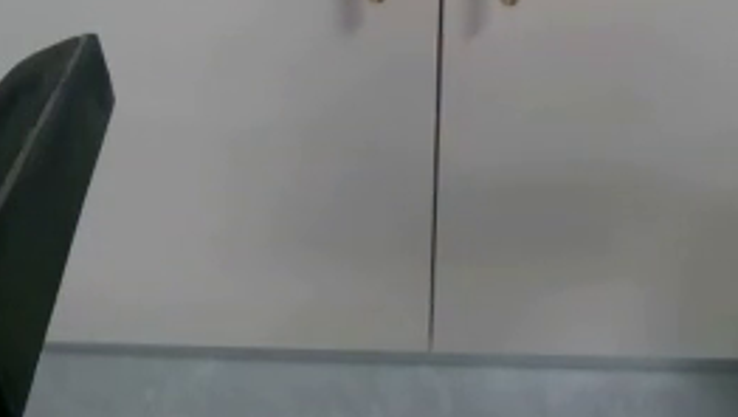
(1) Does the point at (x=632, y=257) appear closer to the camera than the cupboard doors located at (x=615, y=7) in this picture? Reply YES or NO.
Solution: NO
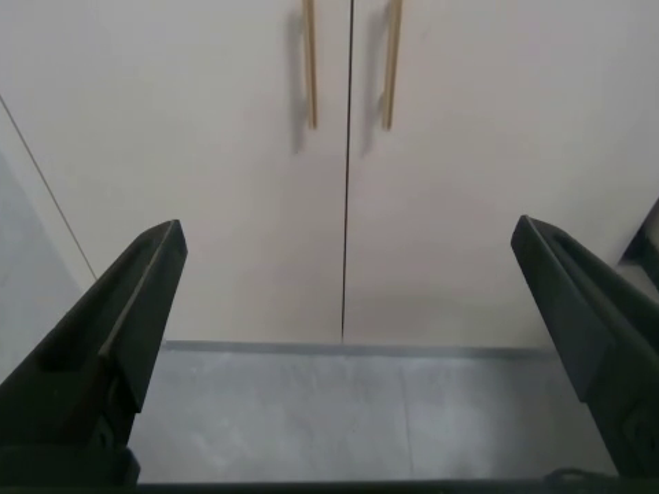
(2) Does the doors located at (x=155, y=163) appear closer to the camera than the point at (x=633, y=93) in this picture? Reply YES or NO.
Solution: NO
